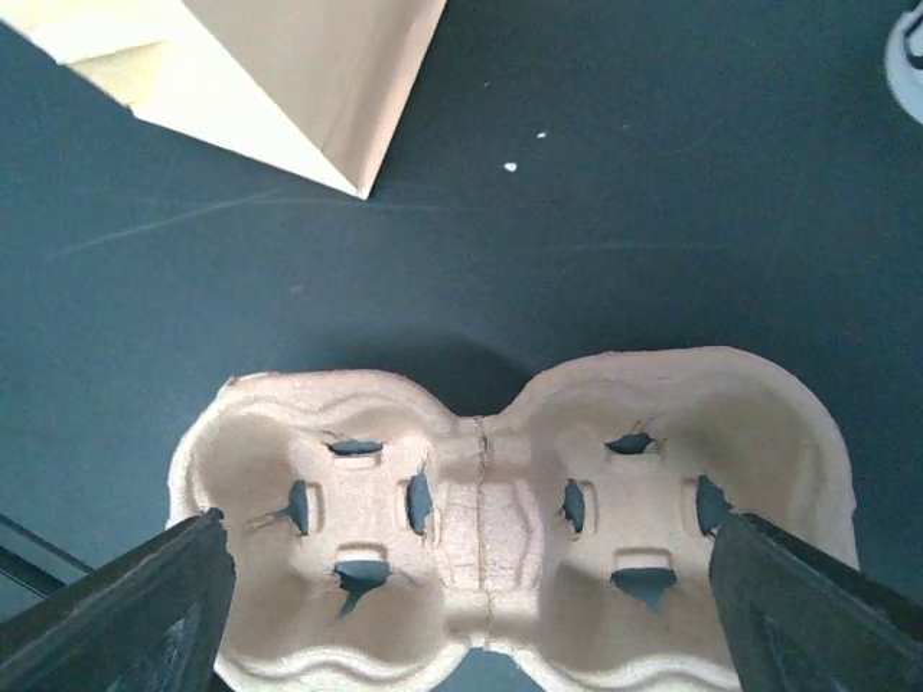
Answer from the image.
[request] Does the direction the gripper faces take it within 0.022 m of the brown two-cup carrier near [505, 505]? Return JSON.
[reply] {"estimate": false}
[request] If I'm looking through this camera, how far away is the brown two-cup carrier near [505, 505] in metres? Return JSON.
[reply] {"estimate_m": 0.171}
